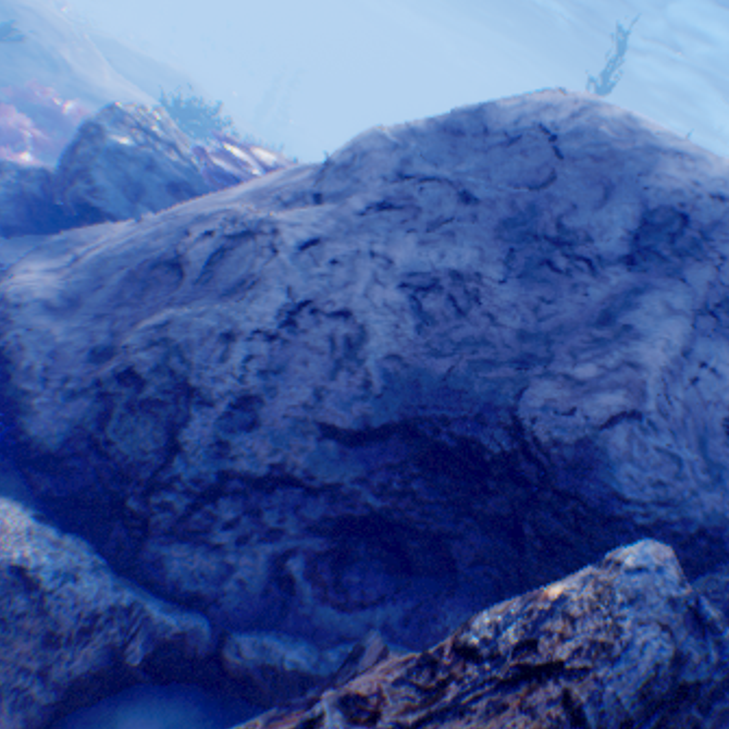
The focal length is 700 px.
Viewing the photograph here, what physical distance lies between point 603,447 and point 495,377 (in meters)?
0.82

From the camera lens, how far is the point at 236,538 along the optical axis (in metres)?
4.63

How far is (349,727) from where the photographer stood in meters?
2.75

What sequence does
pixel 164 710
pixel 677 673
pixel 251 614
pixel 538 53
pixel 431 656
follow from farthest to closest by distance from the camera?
pixel 538 53
pixel 251 614
pixel 164 710
pixel 431 656
pixel 677 673

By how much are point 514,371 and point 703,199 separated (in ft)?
6.54

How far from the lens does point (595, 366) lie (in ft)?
13.6

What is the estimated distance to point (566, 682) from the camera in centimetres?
256

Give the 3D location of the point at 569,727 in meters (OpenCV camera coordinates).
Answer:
(0.73, 1.26, 2.43)

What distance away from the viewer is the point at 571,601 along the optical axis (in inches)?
111

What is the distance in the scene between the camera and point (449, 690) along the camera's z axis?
2.77 m

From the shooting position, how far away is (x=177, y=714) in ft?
13.8

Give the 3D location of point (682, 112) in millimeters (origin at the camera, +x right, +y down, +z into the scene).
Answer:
(16481, -13098, 32880)

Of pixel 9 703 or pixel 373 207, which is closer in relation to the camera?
pixel 9 703

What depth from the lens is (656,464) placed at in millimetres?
3773

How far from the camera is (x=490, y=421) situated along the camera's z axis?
4281 millimetres

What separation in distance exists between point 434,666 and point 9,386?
387 centimetres

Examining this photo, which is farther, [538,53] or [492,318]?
[538,53]

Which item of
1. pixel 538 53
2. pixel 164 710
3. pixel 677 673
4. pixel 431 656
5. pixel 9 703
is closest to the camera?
pixel 677 673

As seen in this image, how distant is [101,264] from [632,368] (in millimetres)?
4258

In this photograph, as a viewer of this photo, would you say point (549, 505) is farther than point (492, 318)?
No

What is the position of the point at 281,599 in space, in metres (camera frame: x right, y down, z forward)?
(-0.46, 1.44, 4.62)

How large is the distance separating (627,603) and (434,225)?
315cm

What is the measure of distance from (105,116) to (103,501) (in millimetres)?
4446
